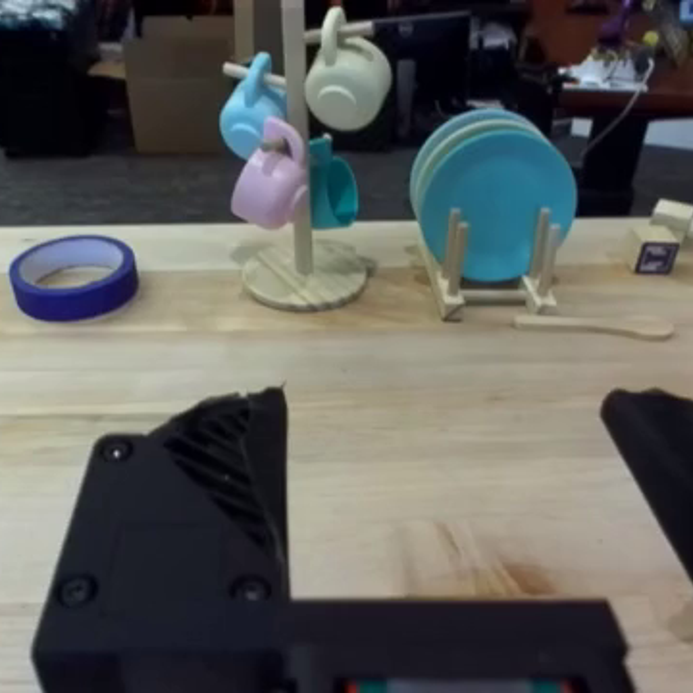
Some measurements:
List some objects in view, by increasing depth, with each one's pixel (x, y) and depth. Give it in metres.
- cream mug: [349, 81], 0.459 m
- pink mug: [272, 185], 0.479 m
- light blue mug: [253, 101], 0.492 m
- blue plate: [499, 181], 0.515 m
- blue tape roll: [114, 291], 0.538 m
- teal mug: [332, 179], 0.558 m
- wooden block: [651, 249], 0.563 m
- wooden mug rack: [303, 274], 0.569 m

